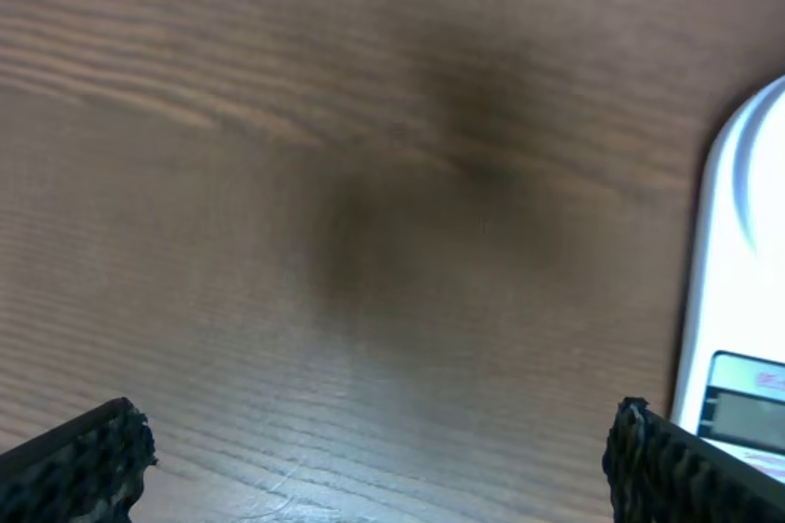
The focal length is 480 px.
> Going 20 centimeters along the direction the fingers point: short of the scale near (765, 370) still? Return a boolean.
false
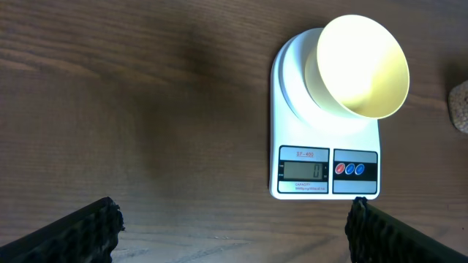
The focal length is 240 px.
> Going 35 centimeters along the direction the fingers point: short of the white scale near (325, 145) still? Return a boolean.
false
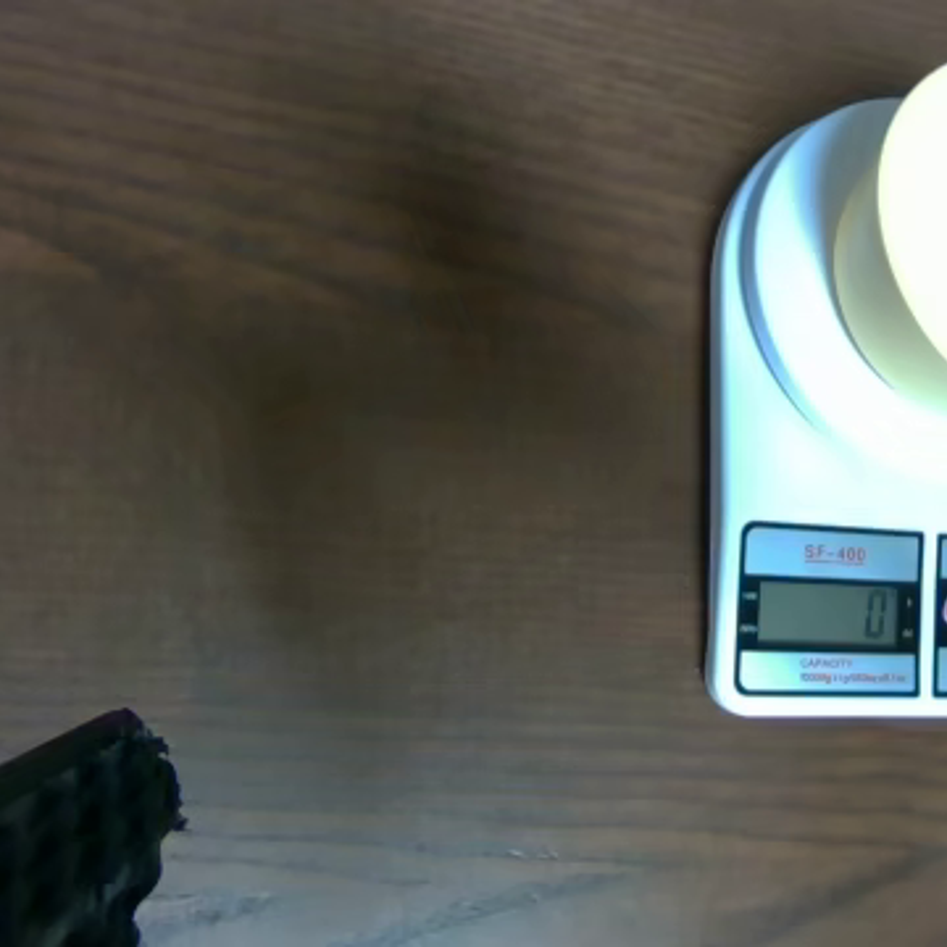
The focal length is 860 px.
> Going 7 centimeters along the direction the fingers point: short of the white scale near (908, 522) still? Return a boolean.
true
